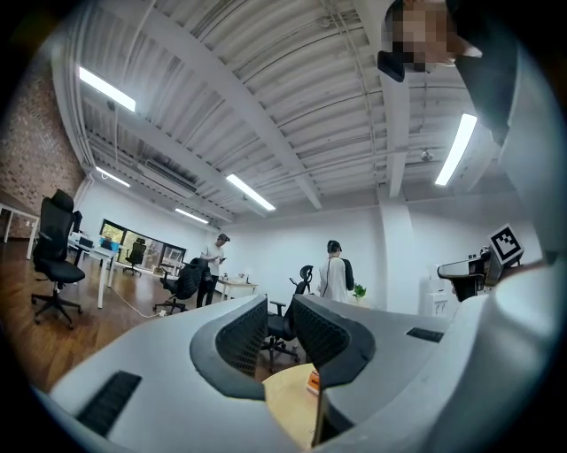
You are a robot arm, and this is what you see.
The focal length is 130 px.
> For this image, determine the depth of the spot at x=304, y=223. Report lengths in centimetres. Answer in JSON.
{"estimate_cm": 328}
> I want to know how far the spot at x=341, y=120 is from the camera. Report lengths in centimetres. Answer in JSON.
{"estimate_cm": 142}
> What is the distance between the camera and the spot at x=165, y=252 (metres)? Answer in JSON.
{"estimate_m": 4.28}
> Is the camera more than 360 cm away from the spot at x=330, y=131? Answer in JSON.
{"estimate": false}
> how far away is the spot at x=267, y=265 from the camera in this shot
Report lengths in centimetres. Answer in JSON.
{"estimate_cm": 340}
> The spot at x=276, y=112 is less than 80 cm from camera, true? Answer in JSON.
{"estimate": false}
